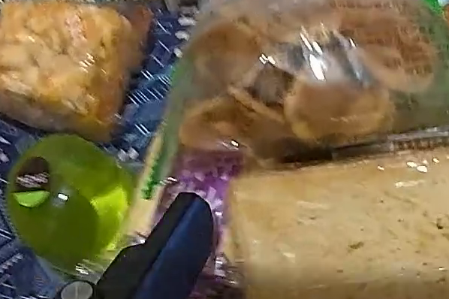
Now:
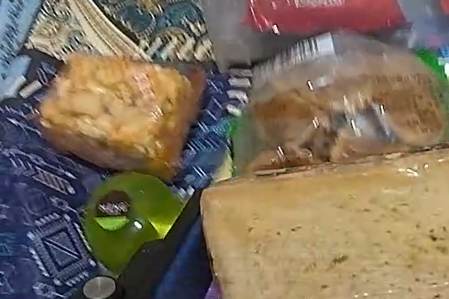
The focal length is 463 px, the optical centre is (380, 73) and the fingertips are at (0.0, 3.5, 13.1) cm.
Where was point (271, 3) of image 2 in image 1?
out of view
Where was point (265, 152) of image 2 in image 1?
[205, 99]
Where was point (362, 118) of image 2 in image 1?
[327, 54]
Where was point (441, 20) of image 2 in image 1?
out of view
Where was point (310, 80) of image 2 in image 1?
[263, 6]
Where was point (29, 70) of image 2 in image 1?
out of view
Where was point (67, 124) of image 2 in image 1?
out of view
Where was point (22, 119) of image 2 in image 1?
out of view
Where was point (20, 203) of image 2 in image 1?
out of view
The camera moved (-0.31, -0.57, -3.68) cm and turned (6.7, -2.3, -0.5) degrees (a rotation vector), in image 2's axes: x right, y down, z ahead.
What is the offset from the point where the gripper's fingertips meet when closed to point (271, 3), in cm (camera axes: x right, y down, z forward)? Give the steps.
Same point in image 1: out of view, so can't triangulate
Depth ≈ 21.0 cm
Right of the camera ≈ -5.1 cm
Down from the camera ≈ -3.3 cm
From the fingertips = (right, down, depth) - fingertips = (-5.1, -3.3, 21.0) - (0.0, 3.5, 13.1) = (-5.1, -6.8, 7.9) cm
If I closed now, would that point be between the fingertips? no
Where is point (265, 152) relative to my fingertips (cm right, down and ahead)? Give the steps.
Same point in image 1: (205, 99)
Lens distortion: too large to triangulate
Depth ≈ 14.5 cm
Right of the camera ≈ -3.7 cm
Down from the camera ≈ 2.6 cm
From the fingertips = (right, down, depth) - fingertips = (-3.7, 2.6, 14.5) - (0.0, 3.5, 13.1) = (-3.7, -0.9, 1.4) cm
If I closed now, would that point be between the fingertips? no
